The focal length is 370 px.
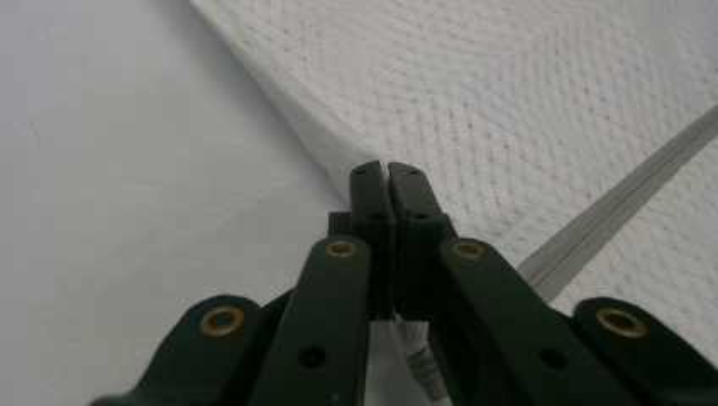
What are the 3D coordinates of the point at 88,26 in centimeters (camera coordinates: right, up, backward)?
(-9.2, 6.0, -12.5)

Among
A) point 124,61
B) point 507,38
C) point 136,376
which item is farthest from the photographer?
point 507,38

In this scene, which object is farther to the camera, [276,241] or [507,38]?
[507,38]

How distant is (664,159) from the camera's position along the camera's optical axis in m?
0.152

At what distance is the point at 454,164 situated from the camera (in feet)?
0.439

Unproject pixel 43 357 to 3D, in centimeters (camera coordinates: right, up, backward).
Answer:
(-7.9, -3.9, -9.1)

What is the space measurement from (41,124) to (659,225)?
0.218 metres

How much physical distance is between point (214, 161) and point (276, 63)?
4.4 cm

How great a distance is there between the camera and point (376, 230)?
0.083 m

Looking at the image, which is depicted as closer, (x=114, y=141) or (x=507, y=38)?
(x=114, y=141)

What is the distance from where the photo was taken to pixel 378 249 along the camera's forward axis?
0.084 m

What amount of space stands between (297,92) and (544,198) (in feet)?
0.322

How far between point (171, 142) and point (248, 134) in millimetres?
24

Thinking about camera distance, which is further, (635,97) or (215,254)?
(635,97)

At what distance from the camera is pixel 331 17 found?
0.143 meters

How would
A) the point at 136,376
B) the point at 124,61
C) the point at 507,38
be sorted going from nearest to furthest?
the point at 136,376, the point at 124,61, the point at 507,38

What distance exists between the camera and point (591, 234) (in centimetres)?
13.0

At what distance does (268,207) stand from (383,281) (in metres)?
0.048

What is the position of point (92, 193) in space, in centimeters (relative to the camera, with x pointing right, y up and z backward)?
(-7.8, 0.3, -10.7)

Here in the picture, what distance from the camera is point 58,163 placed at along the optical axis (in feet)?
0.353

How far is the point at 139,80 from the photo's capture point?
12.1cm

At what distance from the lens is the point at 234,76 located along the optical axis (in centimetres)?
12.8

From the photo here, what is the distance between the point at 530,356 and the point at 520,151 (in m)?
0.106
